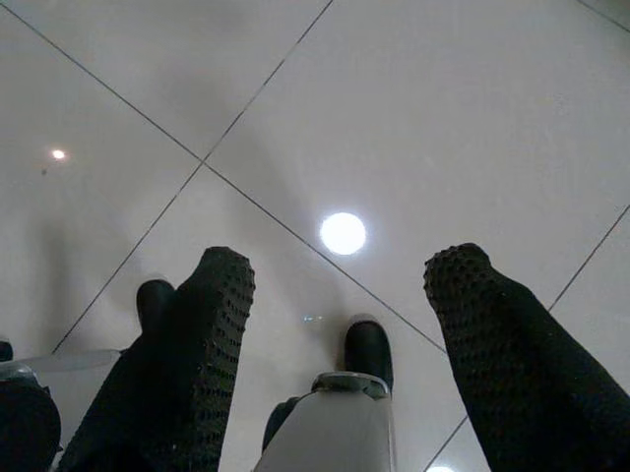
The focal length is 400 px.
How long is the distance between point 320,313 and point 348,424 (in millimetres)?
357

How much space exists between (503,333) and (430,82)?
0.61m

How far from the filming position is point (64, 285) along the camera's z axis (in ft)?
2.07

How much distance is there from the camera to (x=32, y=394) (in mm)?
312

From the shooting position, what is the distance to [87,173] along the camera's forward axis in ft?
2.12

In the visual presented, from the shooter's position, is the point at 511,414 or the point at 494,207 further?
the point at 494,207

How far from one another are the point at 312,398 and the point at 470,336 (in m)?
0.23

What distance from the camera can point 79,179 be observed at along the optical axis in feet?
2.12

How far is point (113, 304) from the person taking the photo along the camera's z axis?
0.63 m

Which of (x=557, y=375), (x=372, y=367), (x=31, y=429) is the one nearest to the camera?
(x=557, y=375)

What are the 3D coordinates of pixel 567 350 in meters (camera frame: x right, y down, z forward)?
(0.042, 0.020, 0.065)

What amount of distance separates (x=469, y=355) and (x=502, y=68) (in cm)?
64.7

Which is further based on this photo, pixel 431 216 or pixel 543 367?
pixel 431 216

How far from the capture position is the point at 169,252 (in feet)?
2.05

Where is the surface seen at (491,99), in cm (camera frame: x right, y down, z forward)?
(27.4, -20.2, 60.2)

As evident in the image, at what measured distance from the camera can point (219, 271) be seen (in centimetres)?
8.6

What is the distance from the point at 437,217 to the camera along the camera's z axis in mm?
585

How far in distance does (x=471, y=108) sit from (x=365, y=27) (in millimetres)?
209

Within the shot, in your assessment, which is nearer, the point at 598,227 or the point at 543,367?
the point at 543,367

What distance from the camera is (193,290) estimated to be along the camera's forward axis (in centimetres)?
7.8

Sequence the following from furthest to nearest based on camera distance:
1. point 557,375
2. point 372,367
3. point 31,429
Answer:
point 372,367 > point 31,429 > point 557,375

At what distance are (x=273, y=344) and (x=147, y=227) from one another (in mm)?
271

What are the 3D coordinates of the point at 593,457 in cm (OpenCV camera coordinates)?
(3.7, 3.0, 5.3)
